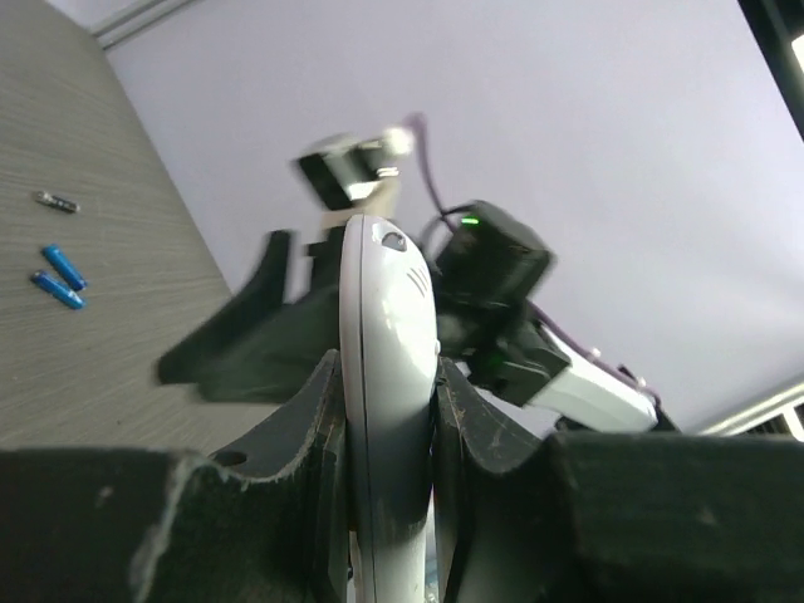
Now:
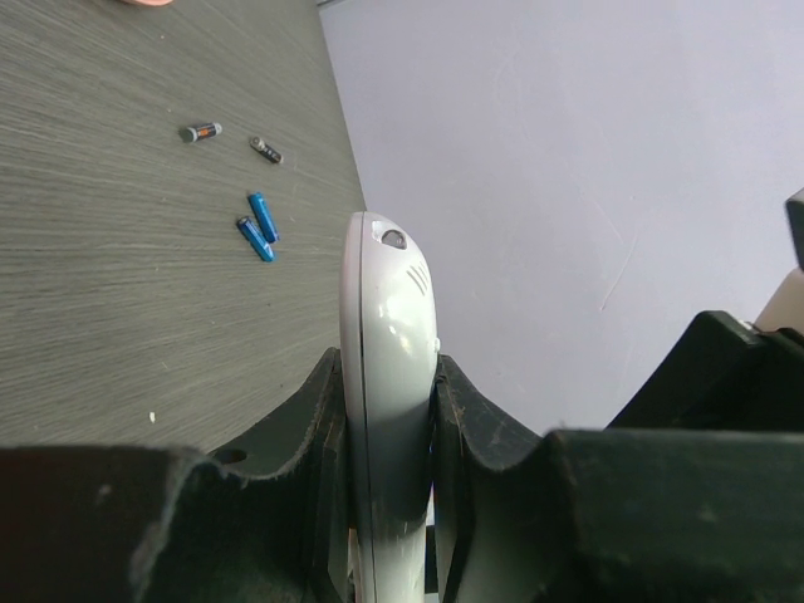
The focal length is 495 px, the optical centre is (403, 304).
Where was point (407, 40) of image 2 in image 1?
[204, 70]
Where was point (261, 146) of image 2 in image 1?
[48, 199]
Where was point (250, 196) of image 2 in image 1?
[43, 250]
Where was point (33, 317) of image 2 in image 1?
out of view
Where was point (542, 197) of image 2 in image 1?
hidden
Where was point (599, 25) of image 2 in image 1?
[378, 30]
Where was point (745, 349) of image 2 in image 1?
moved
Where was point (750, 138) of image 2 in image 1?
[524, 108]
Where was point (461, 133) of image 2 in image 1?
[278, 149]
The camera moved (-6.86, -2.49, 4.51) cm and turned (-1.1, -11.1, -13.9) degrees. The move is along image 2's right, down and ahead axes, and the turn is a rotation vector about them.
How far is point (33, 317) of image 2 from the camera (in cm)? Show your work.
Match in image 1: out of view, so can't triangulate
Estimated depth ≈ 20.2 cm
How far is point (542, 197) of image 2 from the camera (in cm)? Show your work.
Match in image 1: hidden, so can't triangulate
Estimated depth ≈ 72.7 cm
